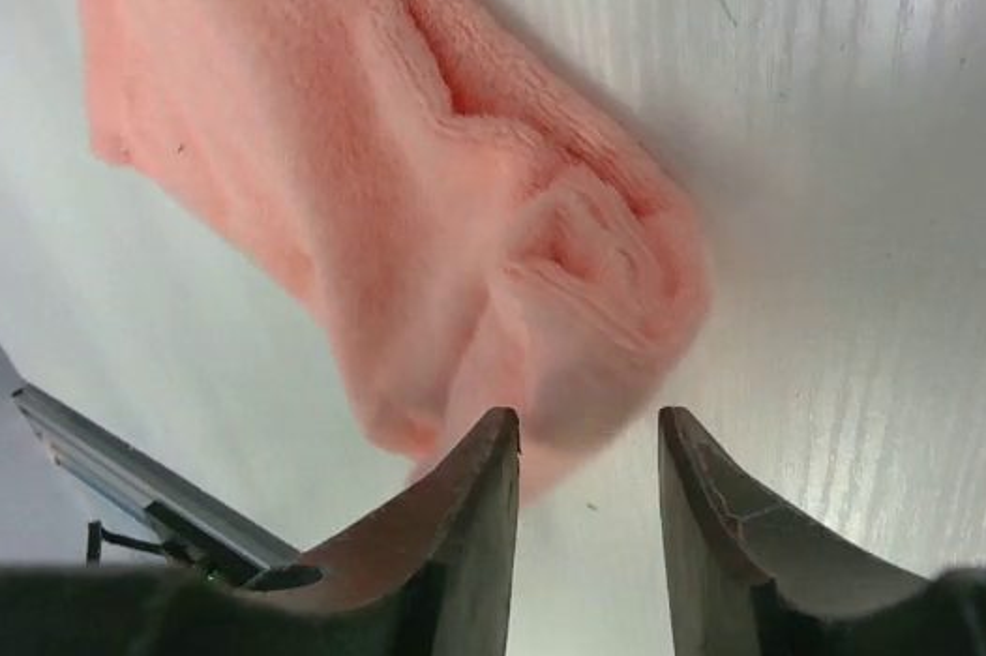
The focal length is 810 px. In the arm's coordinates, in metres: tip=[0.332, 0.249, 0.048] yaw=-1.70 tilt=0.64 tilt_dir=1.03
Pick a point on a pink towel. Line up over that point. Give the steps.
Pink towel: at (315, 92)
Spot straight below the gripper: (664, 344)
Offset right in the picture ≈ -0.088 m
Offset up in the picture ≈ 0.037 m
Picture right, in the arm's axes = (cos(yaw), sin(yaw)) = (cos(-1.70), sin(-1.70)) = (-0.129, -0.992)
Picture up, in the arm's axes = (-sin(yaw), cos(yaw)) = (0.992, -0.129)
Move = offset right × picture right + offset up × picture up = -0.088 × (-0.129, -0.992) + 0.037 × (0.992, -0.129) = (0.048, 0.083) m
New position = tip + move = (0.332, 0.249) + (0.048, 0.083) = (0.380, 0.332) m
Distance to move = √(0.048² + 0.083²) = 0.096 m
Lined up before moving (within 0.02 m)? 0.096 ≥ 0.02, so no
